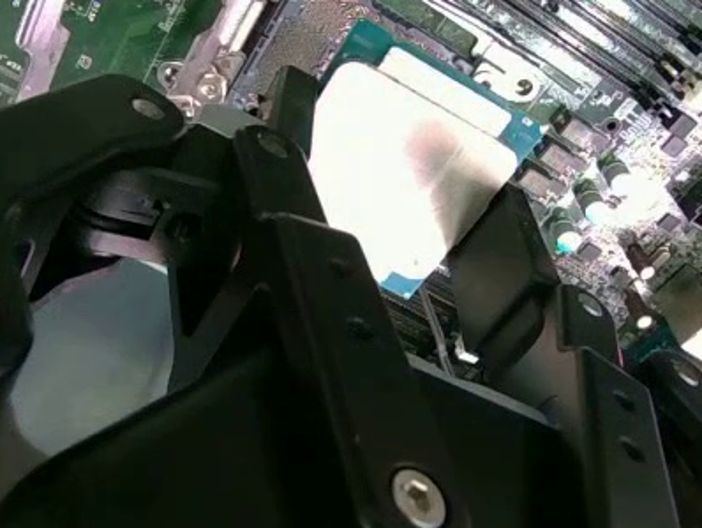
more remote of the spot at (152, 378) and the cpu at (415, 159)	spot at (152, 378)
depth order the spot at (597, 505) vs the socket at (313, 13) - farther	socket at (313, 13)
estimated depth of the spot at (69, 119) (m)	0.090
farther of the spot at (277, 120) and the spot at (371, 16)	spot at (371, 16)
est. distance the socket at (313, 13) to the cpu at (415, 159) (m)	0.079
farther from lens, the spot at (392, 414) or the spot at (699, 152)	spot at (699, 152)
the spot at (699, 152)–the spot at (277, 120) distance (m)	0.162
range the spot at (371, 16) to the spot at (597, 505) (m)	0.157
